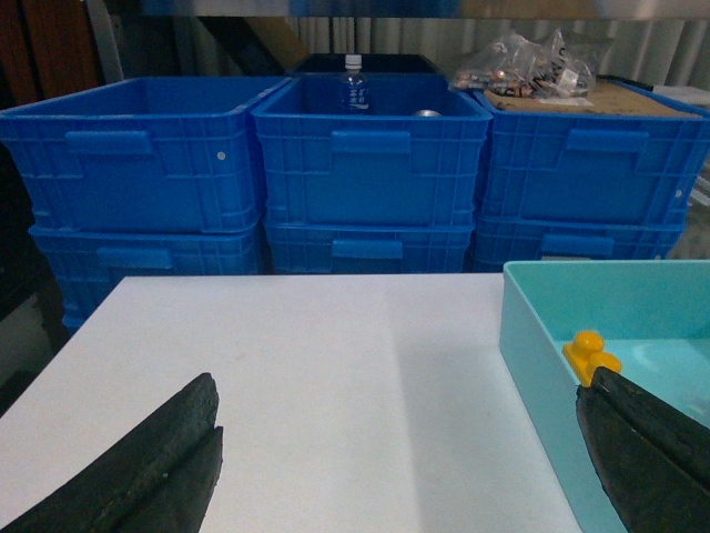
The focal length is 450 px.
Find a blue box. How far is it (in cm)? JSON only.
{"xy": [144, 154], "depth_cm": 55.3}
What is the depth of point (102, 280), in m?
0.65
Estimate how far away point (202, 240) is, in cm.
61.0
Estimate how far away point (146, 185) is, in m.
0.58
